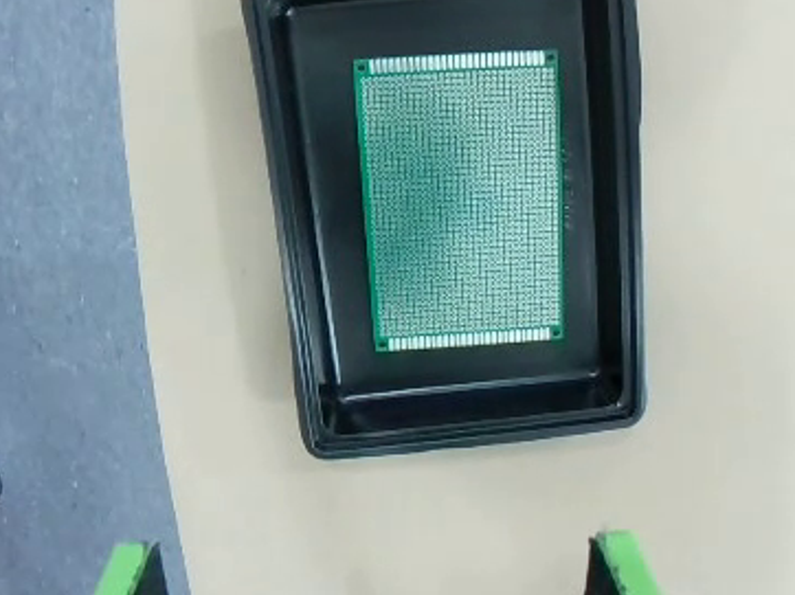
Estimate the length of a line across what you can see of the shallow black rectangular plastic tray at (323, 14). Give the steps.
True size ≈ 13.5 cm
Edges: (274, 213), (637, 177)
Apparent size = √((637 - 274)² + (213 - 177)²) = 365 px
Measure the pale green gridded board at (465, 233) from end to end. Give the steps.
True size ≈ 11.9 cm
Edges: (455, 56), (472, 345)
Apparent size = √((472 - 455)² + (345 - 56)²) = 289 px
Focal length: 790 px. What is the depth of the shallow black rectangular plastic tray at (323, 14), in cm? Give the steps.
Distance = focal length × true size / apparent size = 790 × 13.5 / 365 = 29.2 cm
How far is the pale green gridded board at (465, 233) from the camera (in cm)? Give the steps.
Distance = focal length × true size / apparent size = 790 × 11.9 / 289 = 32.5 cm
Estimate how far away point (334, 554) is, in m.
0.368
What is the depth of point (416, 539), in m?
0.365
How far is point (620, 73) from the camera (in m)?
0.268
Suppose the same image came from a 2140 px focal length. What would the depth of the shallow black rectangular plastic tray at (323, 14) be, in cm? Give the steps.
Distance = focal length × true size / apparent size = 2140 × 13.5 / 365 = 79.2 cm
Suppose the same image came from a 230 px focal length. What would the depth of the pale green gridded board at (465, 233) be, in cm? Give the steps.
Distance = focal length × true size / apparent size = 230 × 11.9 / 289 = 9.5 cm
